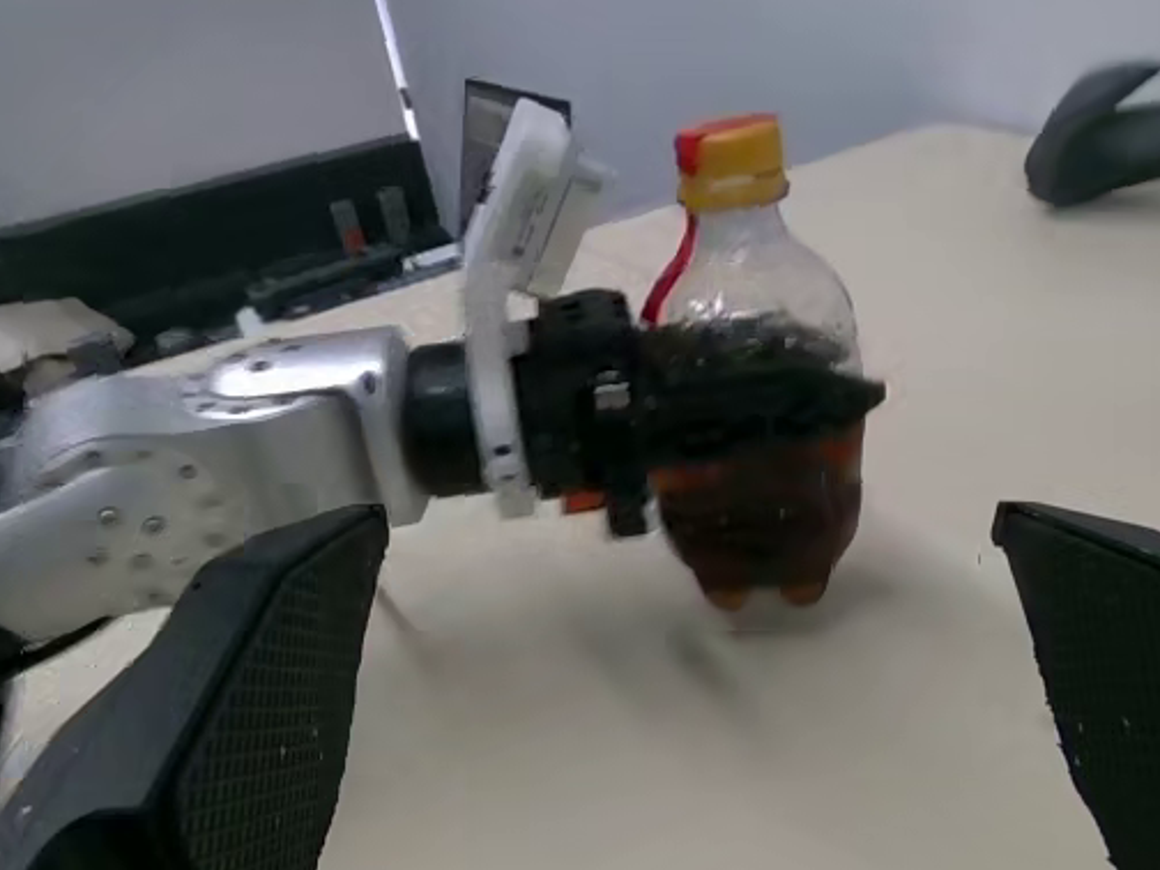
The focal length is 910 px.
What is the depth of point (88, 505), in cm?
22.6
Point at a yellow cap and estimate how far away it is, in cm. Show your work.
Location: (733, 164)
Opposite edges: (681, 169), (783, 156)
Apparent size = sqrt((783 - 681)**2 + (169 - 156)**2) = 103 px
Actual size ~ 2.9 cm
Depth = focal length * actual size / apparent size = 910 * 2.9 / 103 = 25.6 cm
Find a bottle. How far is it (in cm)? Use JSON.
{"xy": [762, 516], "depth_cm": 26.6}
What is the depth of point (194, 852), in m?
0.058
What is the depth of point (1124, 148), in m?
0.531
